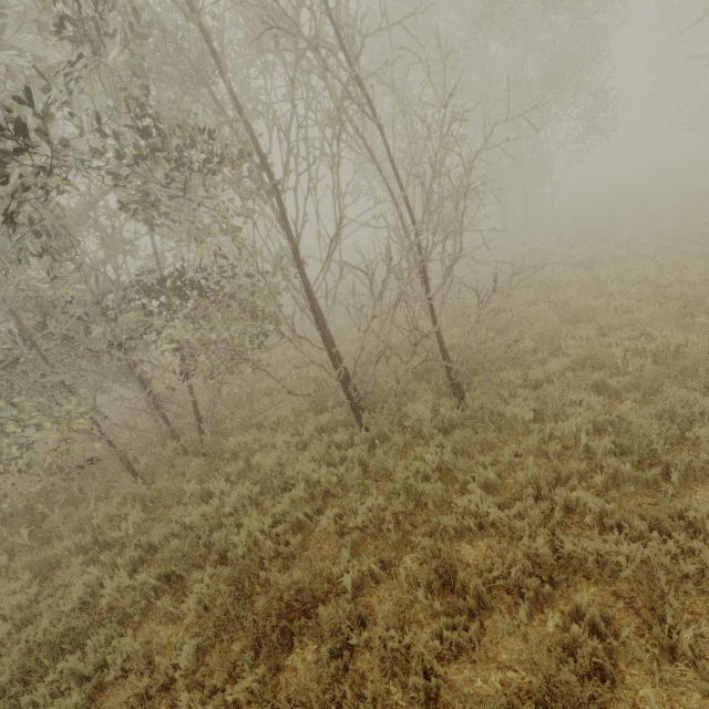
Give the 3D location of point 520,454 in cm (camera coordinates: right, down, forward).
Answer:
(252, 152, 539)

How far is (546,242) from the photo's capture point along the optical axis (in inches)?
565

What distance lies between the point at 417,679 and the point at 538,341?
6.66 m

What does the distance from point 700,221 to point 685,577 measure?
42.1 feet

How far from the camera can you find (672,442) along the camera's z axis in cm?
455

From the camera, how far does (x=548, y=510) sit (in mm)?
3916

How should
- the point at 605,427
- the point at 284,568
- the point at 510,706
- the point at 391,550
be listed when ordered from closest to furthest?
the point at 510,706 → the point at 391,550 → the point at 284,568 → the point at 605,427

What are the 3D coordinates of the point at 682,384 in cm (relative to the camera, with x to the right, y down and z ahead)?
(506, 47, 546)

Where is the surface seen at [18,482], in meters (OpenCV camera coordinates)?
(-8.17, 3.11, 8.62)

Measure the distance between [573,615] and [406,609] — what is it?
1.55m

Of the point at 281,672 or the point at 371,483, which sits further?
the point at 371,483

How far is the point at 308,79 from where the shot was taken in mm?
5379

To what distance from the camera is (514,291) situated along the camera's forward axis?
10.6 m

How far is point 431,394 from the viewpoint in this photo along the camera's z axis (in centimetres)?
703

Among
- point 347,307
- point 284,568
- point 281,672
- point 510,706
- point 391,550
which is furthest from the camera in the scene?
point 347,307

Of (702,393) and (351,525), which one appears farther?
(702,393)

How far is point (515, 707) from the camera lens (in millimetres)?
2848

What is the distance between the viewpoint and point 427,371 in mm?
8297

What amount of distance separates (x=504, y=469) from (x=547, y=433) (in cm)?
86

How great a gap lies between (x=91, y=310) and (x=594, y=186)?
28891 mm

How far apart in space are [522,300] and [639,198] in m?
11.9

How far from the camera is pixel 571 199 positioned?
74.8ft

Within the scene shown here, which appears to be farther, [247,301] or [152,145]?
[247,301]
